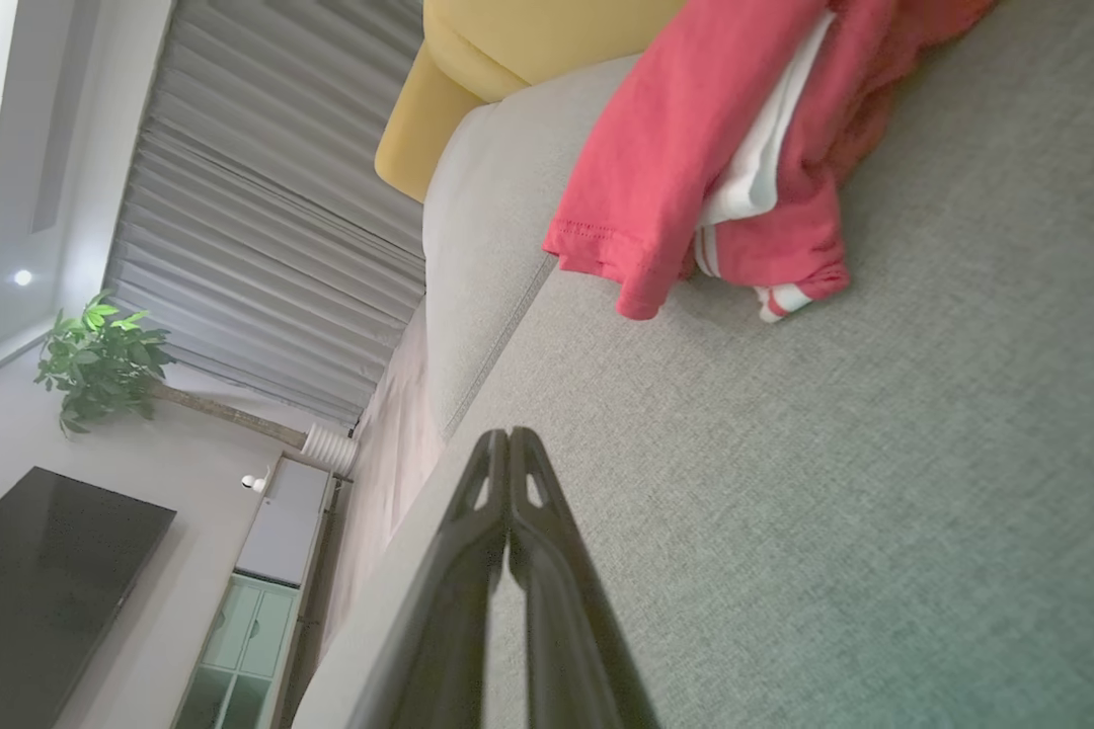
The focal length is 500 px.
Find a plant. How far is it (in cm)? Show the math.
Position in the image: (96, 365)
Edges: (77, 432), (124, 316)
Apparent size = √((124 − 77)² + (432 − 316)²) = 125 px
Actual size ≈ 77.7 cm
Depth = focal length × actual size ÷ apparent size = 500 × 77.7 ÷ 125 = 310.8 cm
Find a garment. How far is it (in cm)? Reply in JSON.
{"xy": [694, 153], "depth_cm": 16.5}
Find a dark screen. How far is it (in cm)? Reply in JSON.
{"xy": [7, 577], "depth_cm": 196.8}
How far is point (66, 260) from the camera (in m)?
3.232
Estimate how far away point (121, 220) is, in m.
3.321
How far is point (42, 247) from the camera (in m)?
2.991
